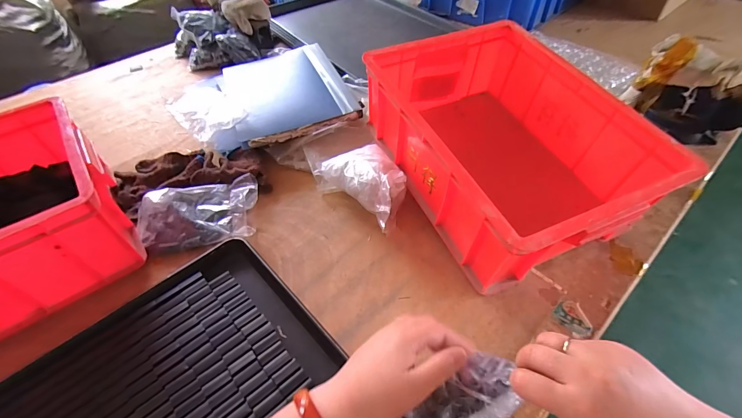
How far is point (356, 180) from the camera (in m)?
0.535
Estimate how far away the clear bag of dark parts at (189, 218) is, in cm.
55.6
